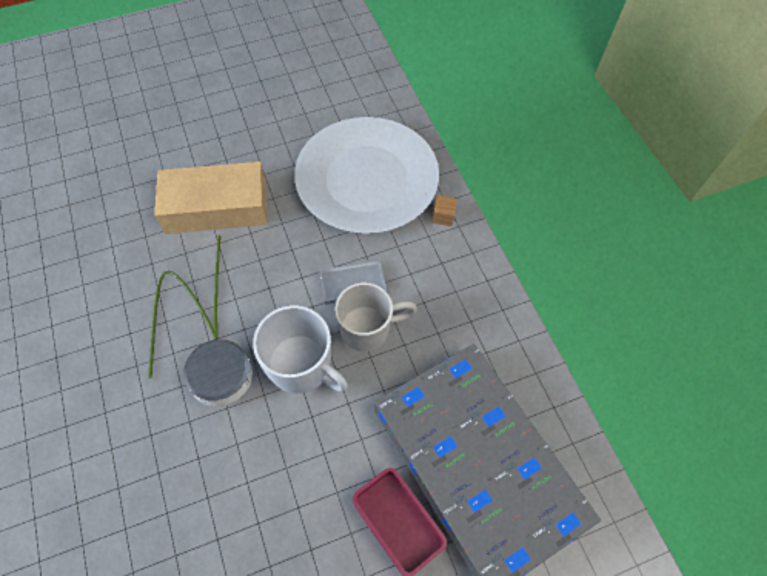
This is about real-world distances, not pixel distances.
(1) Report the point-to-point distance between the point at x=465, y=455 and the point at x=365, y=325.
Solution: 22.6cm.
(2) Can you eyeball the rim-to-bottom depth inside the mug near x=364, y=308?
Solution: 6.3cm.
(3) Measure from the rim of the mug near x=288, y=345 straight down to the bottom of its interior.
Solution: 8.0cm.
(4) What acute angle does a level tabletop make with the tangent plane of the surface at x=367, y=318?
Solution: 1 deg.
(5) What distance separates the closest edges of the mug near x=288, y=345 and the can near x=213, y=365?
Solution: 1.8cm.
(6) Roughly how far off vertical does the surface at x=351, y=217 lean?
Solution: 71 deg.
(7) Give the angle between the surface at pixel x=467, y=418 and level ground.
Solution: 0 deg.
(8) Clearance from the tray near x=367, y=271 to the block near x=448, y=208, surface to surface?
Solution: 10.8cm.
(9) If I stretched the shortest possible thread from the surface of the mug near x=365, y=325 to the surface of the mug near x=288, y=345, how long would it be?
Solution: 1.9cm.
